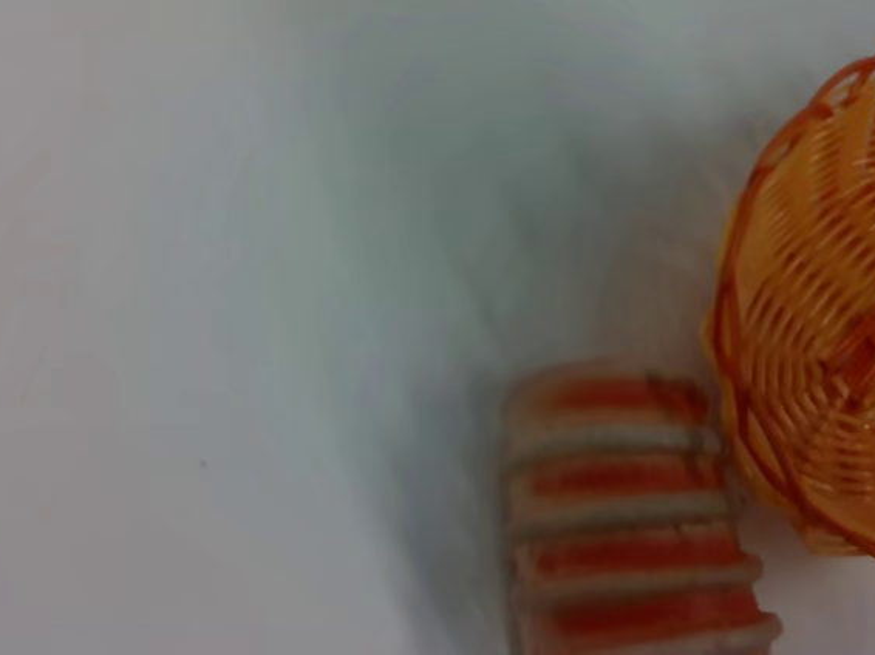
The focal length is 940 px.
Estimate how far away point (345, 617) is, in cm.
22.1
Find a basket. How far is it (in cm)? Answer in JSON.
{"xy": [826, 314], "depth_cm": 27.4}
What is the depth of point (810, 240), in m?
0.28
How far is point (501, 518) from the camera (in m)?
0.24
